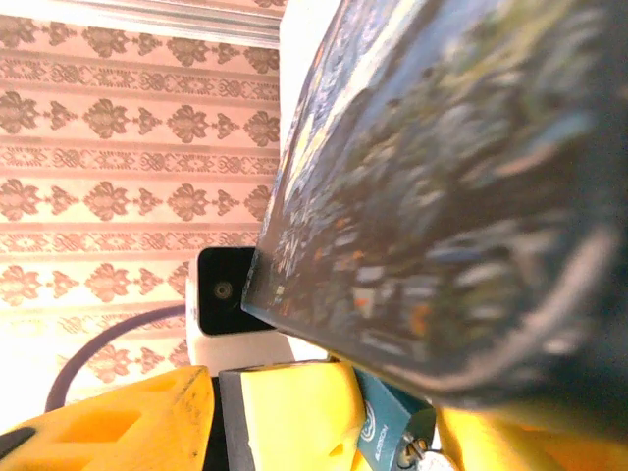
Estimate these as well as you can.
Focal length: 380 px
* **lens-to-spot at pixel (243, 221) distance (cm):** 72.2
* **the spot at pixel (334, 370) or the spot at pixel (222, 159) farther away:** spot at pixel (222, 159)
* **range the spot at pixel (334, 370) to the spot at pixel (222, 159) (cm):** 66.0
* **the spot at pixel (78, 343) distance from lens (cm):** 64.9
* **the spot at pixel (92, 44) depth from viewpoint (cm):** 64.7
